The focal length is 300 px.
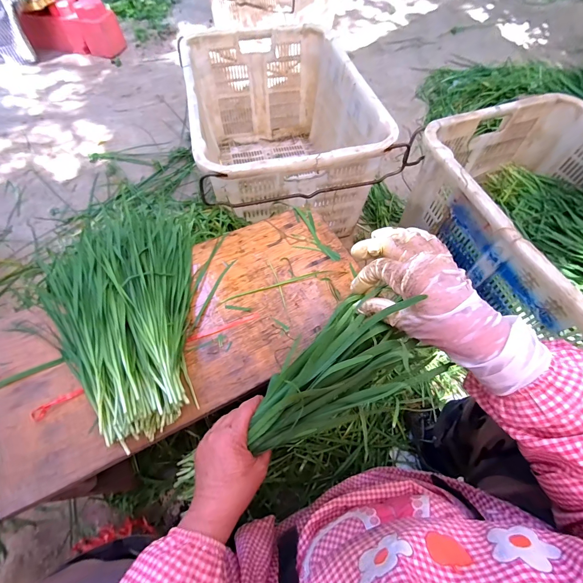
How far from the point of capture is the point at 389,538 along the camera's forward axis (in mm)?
247

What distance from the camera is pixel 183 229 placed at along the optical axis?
588 mm

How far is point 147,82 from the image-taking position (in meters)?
1.31

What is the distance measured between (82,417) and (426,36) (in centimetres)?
208.3

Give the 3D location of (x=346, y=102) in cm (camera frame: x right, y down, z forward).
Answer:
(15.5, -53.6, 86.4)

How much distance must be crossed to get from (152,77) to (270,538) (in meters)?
1.67

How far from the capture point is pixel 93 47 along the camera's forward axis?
137.1cm

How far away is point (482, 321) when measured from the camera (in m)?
0.25

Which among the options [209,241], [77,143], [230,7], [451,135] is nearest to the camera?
[209,241]

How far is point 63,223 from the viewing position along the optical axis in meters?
0.95

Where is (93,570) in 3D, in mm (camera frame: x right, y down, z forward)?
(-189, 266, 290)

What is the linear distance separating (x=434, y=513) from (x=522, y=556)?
107 millimetres

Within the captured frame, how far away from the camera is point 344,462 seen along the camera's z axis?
633mm

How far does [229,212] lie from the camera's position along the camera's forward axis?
2.351ft

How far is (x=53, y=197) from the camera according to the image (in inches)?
39.37

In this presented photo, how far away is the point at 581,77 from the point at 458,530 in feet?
4.02

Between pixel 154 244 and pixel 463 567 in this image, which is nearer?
pixel 463 567

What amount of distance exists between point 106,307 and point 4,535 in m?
0.55

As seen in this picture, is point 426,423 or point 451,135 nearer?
point 426,423

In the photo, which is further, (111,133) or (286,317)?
(111,133)

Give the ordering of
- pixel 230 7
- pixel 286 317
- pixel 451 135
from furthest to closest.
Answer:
pixel 230 7 → pixel 451 135 → pixel 286 317

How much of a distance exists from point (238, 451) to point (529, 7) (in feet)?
7.97

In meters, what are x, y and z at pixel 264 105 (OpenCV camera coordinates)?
(-0.098, -0.667, 1.088)
